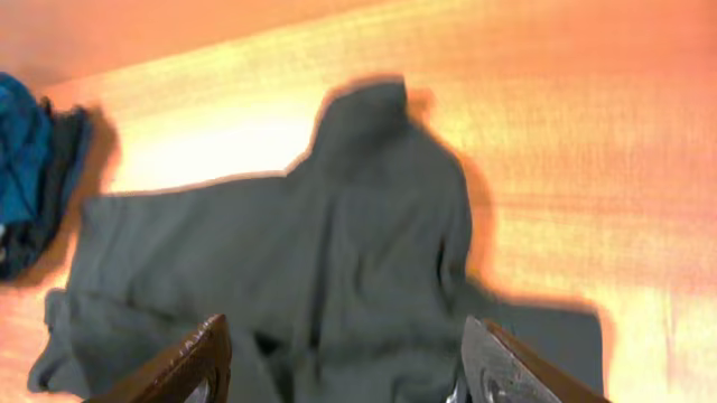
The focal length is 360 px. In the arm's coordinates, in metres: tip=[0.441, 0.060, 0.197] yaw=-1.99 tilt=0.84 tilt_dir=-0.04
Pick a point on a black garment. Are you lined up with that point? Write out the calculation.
Black garment: pixel (317, 252)
Going straight down, the gripper lands at: (458, 329)
Error right in the picture ~ -0.125 m
Error up in the picture ~ 0.068 m
Picture right, in the arm's axes = (cos(yaw), sin(yaw)) = (cos(-1.99), sin(-1.99)) = (-0.407, -0.913)
Picture up, in the arm's axes = (-sin(yaw), cos(yaw)) = (0.913, -0.407)
Move = error right * picture right + error up * picture up = -0.125 * (-0.407, -0.913) + 0.068 * (0.913, -0.407) = (0.113, 0.086) m
Goal = tip + move = (0.441, 0.060) + (0.113, 0.086) = (0.554, 0.146) m
Distance to move = sqrt(0.113**2 + 0.086**2) = 0.142 m
Lined up (within 0.02 m)? 0.142 >= 0.02, so no
